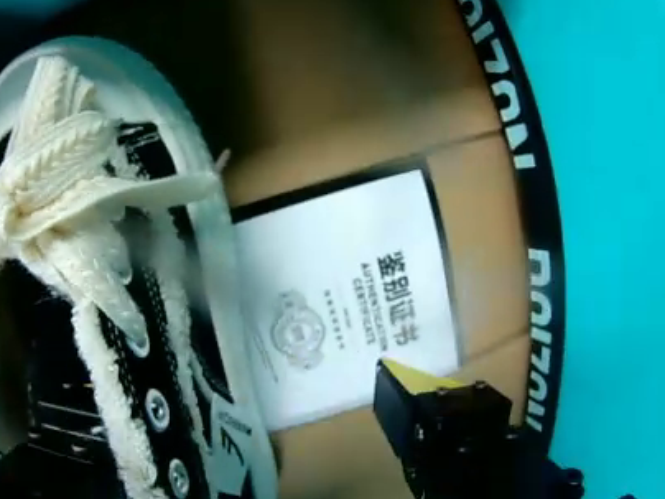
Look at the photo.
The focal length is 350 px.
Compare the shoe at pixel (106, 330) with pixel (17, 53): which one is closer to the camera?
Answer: Closer: the shoe at pixel (106, 330)
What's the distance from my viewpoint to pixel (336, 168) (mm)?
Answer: Its depth is about 150 millimeters.
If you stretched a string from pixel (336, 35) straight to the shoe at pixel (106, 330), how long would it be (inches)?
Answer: They're about 5.9 inches apart.
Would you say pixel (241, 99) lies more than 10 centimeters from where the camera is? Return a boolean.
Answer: true
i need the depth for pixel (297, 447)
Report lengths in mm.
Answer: Depth: 169 millimeters.
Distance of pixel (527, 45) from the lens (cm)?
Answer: The camera is 11.4 centimeters from pixel (527, 45).
